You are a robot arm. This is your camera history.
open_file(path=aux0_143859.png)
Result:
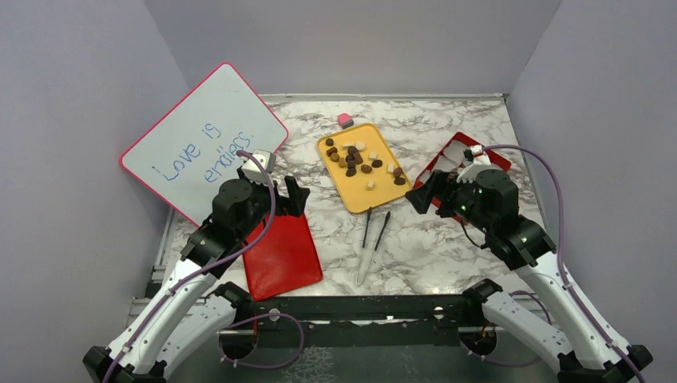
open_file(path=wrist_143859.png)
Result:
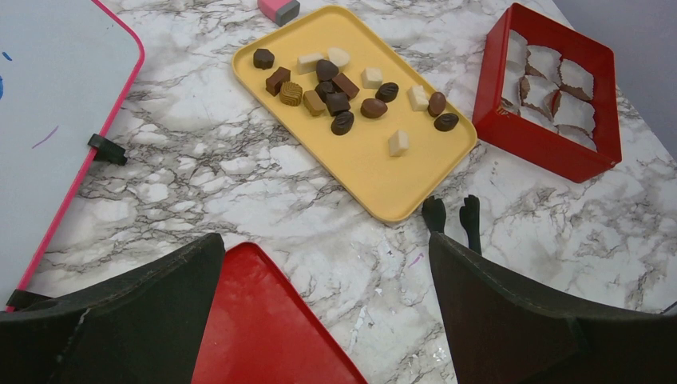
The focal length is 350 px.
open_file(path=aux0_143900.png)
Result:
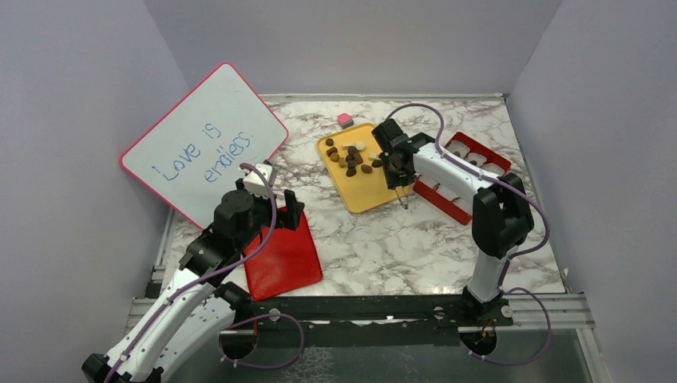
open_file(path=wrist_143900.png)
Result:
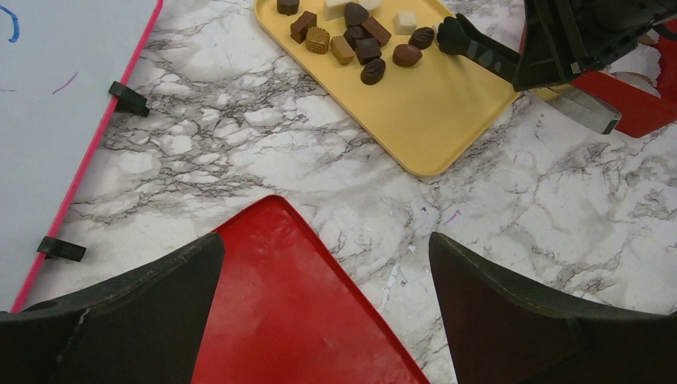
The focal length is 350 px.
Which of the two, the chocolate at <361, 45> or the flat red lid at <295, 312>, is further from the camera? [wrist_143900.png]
The chocolate.
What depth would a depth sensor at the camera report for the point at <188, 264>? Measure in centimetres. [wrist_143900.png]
11.4 cm.
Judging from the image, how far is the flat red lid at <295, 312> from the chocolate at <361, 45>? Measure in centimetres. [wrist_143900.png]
31.0 cm.
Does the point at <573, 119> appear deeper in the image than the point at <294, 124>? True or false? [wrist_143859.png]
True.
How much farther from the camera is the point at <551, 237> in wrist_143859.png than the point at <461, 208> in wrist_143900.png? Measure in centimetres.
8.6 cm.
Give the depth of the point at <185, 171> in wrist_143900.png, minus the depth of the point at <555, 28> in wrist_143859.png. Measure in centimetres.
-23.2 cm.
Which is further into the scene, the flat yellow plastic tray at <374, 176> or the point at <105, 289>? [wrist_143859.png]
The flat yellow plastic tray at <374, 176>.
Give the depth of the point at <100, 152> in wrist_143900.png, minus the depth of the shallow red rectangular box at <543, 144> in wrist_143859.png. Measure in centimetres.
-14.3 cm.
